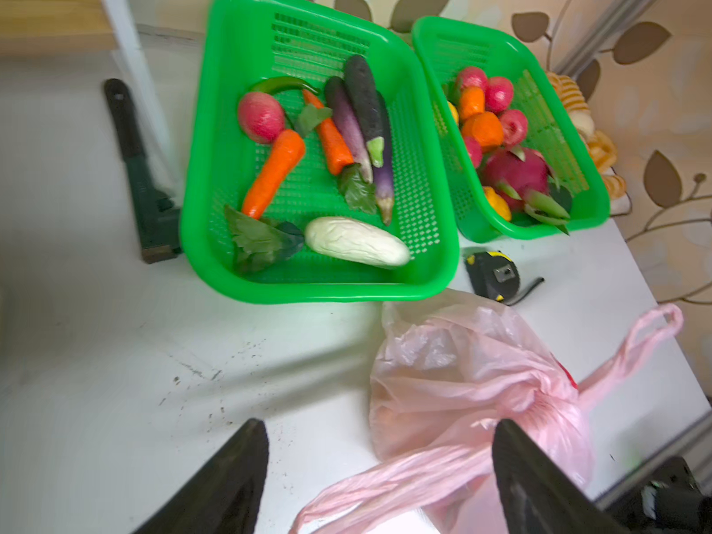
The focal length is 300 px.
Q1. Calculate the distance from the point at [599, 20] to the point at [689, 60].
[A] 119 mm
[B] 193 mm
[C] 311 mm
A1. [B]

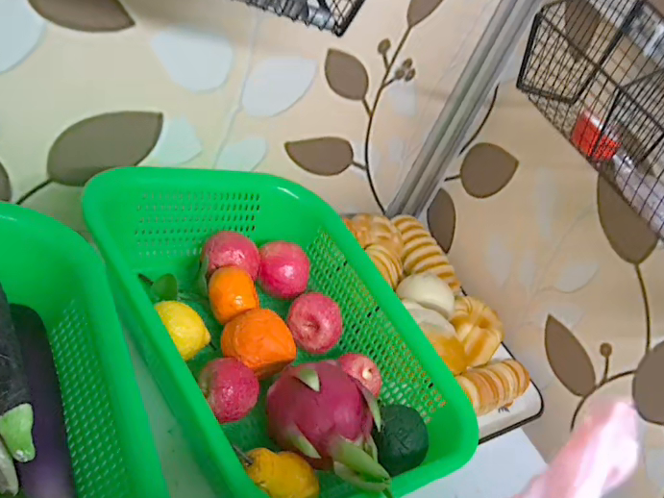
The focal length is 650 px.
Q2. Calculate the distance from the point at [266, 416] to the point at [613, 369].
[A] 444 mm
[B] 234 mm
A2. [A]

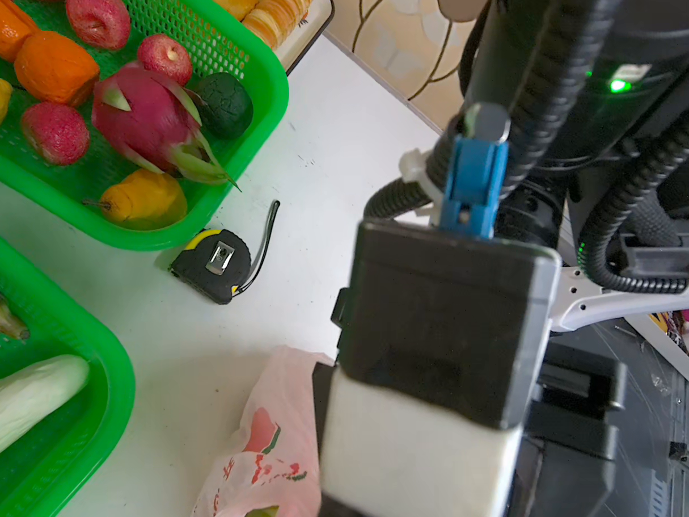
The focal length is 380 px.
Q3. Calculate the distance from the point at [566, 6] to the point at [557, 219].
[A] 59 mm
[B] 33 mm
[C] 107 mm
A3. [C]

